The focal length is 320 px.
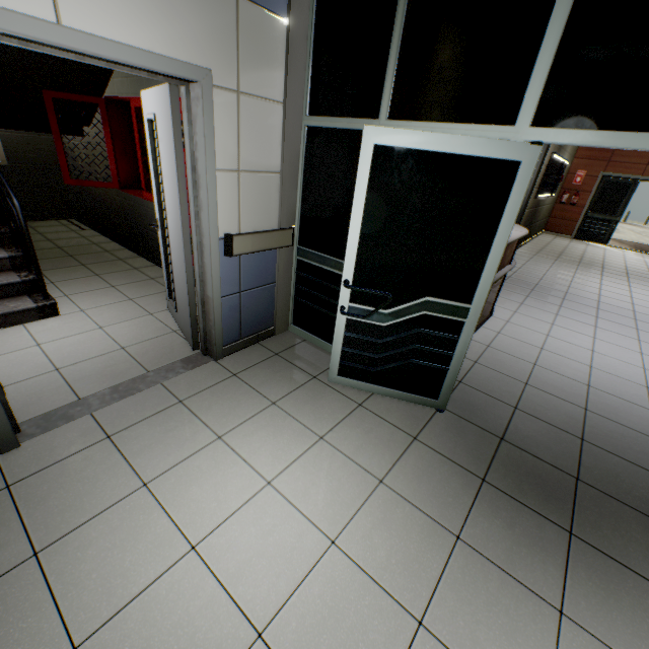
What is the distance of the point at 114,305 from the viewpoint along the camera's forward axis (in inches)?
146

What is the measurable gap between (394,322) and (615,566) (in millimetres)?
1842

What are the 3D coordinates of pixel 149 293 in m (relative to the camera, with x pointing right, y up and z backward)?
(-2.21, 0.39, -4.09)

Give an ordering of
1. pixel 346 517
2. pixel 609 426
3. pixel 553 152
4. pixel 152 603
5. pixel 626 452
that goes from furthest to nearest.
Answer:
pixel 553 152, pixel 609 426, pixel 626 452, pixel 346 517, pixel 152 603

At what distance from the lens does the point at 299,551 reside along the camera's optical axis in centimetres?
166

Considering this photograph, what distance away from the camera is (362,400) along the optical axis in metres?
2.75

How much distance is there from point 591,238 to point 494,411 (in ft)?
42.5

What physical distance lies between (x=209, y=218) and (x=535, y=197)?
8888 mm

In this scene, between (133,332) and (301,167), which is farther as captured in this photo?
(133,332)

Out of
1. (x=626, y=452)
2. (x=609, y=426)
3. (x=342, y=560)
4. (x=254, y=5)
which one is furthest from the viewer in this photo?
(x=609, y=426)

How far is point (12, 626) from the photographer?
1.30 m

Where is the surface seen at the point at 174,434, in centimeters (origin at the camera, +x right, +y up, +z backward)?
(-102, -75, -222)

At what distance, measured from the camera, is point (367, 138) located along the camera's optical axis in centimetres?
201

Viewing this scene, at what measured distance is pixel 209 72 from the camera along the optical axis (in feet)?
6.66

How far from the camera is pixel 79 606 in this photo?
1374 mm

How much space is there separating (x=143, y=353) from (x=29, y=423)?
3.15 ft

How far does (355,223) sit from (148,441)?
2019 mm

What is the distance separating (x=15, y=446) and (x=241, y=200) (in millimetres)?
2213

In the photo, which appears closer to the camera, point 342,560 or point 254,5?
point 342,560

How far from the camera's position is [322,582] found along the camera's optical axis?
5.08 feet

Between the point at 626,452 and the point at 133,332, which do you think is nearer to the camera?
the point at 626,452

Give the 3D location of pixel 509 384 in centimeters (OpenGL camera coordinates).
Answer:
(182, -59, -319)

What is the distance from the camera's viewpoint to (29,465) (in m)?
1.90
